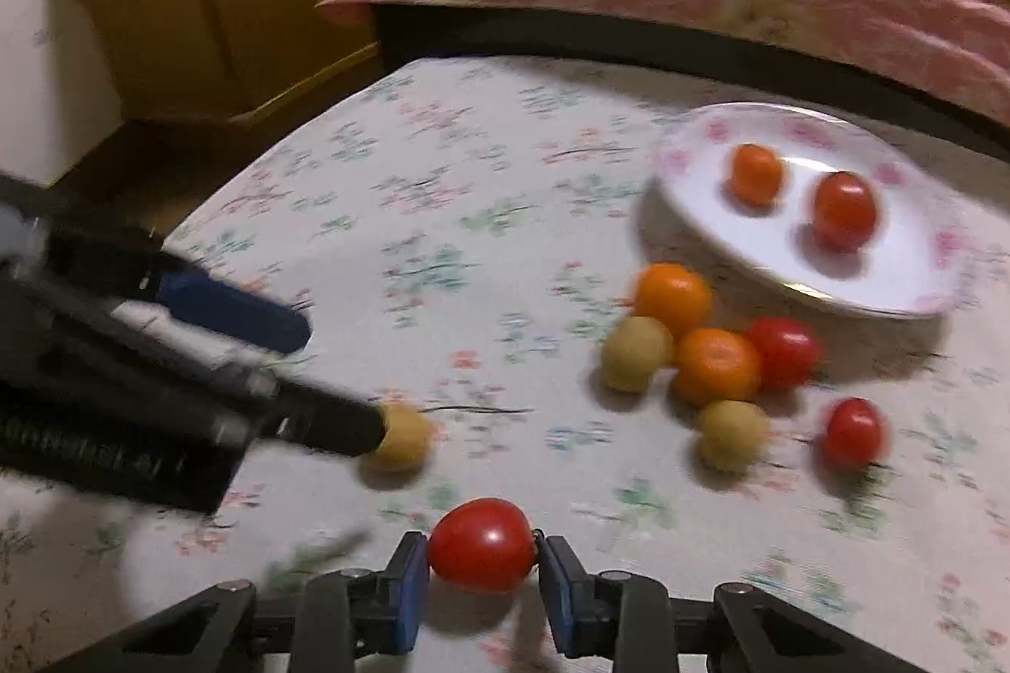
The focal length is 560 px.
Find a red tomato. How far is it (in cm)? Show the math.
Position in the image: (484, 545)
Opposite edges: (481, 498), (481, 593)
Size in the image = 593 - 498 = 95 px
Real size: about 2.4 cm
Distance = focal length * real size / size in the image = 560 * 2.4 / 95 = 14.1 cm
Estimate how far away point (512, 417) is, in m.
0.220
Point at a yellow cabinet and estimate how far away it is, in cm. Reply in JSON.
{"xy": [191, 10], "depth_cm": 58.2}
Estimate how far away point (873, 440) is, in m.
0.172
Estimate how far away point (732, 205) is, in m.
0.269
